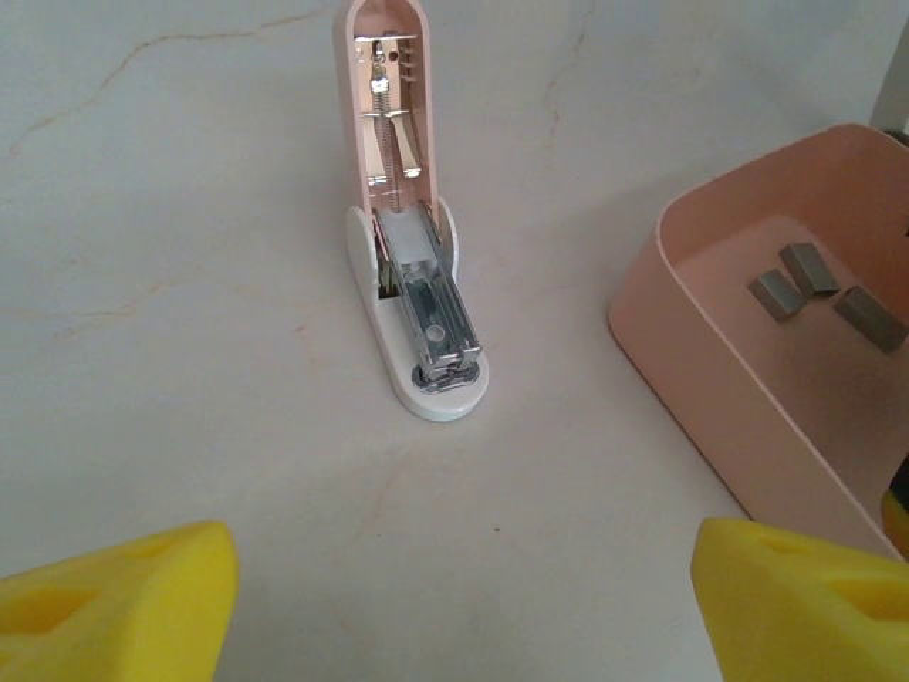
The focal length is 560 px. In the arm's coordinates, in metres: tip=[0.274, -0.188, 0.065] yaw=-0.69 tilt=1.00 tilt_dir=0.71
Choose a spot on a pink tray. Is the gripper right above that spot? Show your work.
Pink tray: at (736, 368)
Where the gripper would land: (413, 585)
Error right in the image ≈ 0.073 m
Error up in the image ≈ 0.047 m
Image right, in the arm's axes = (cos(yaw), sin(yaw)) = (cos(-0.69), sin(-0.69)) = (0.771, -0.637)
Image up, in the arm's axes = (-sin(yaw), cos(yaw)) = (0.637, 0.771)
Move = error right × image right + error up × image up = 0.073 × (0.771, -0.637) + 0.047 × (0.637, 0.771) = (0.086, -0.010) m
Target = tip + move = (0.274, -0.188) + (0.086, -0.010) = (0.360, -0.198) m
Length of the move = √(0.086² + (-0.010)²) = 0.087 m
Lined up (within 0.02 m)? 0.087 ≥ 0.02, so no
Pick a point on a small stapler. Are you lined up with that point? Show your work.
Small stapler: at (402, 235)
Where the gripper would land: (413, 585)
Error right in the image ≈ -0.011 m
Error up in the image ≈ 0.090 m
Image right, in the arm's axes = (cos(yaw), sin(yaw)) = (cos(-0.69), sin(-0.69)) = (0.771, -0.637)
Image up, in the arm's axes = (-sin(yaw), cos(yaw)) = (0.637, 0.771)
Move = error right × image right + error up × image up = -0.011 × (0.771, -0.637) + 0.090 × (0.637, 0.771) = (0.049, 0.076) m
Target = tip + move = (0.274, -0.188) + (0.049, 0.076) = (0.323, -0.112) m
Length of the move = √(0.049² + 0.076²) = 0.090 m
Lined up (within 0.02 m)? 0.090 ≥ 0.02, so no
